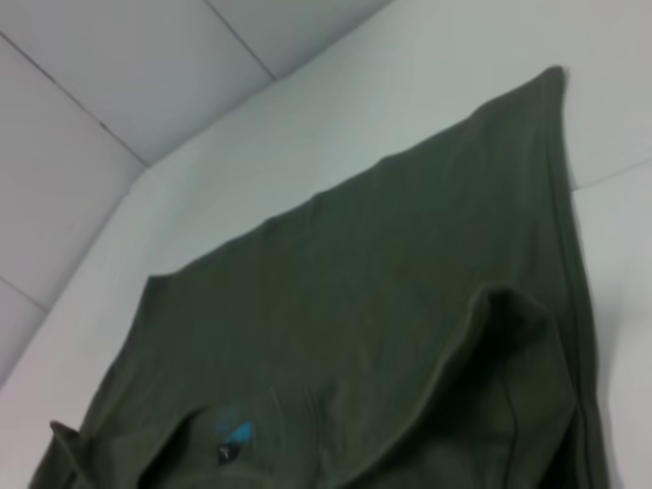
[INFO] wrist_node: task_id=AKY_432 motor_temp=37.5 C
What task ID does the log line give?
AKY_432

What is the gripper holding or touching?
No gripper is visible in the photo, so nothing can be seen being held or touched.

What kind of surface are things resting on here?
A plain white surface

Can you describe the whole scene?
A dark green piece of fabric, which looks like a garment, lies partly folded on a plain white surface. There is a small blue and black mark on it near the bottom of the view. Pale grey panels or tiles with dark seams show in the upper left.

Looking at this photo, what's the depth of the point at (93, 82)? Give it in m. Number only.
1.121

